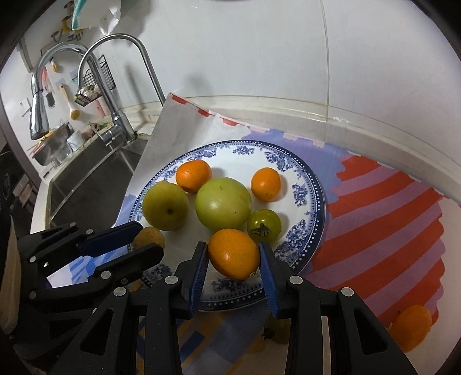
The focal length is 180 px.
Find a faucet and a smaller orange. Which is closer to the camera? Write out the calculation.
Faucet: at (122, 128), depth ≈ 40.5 cm
Smaller orange: at (266, 184), depth ≈ 16.8 cm
Comparison: 16.8 < 40.5
Closer to the camera: smaller orange
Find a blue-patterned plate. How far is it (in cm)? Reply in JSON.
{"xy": [300, 204], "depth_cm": 16.4}
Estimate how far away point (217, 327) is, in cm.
11.4
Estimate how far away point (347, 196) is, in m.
0.167
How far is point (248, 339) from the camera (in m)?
0.103
